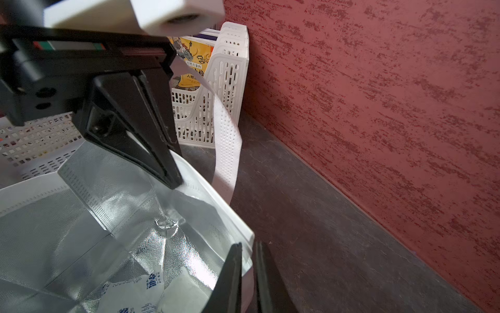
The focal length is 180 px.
the white strip at pixel [226, 133] alignment move from the tool axis (cm) = left: 1.8 and up: 3.8
tool tip to the white strip at pixel [226, 133] along axis (cm) = 7.0
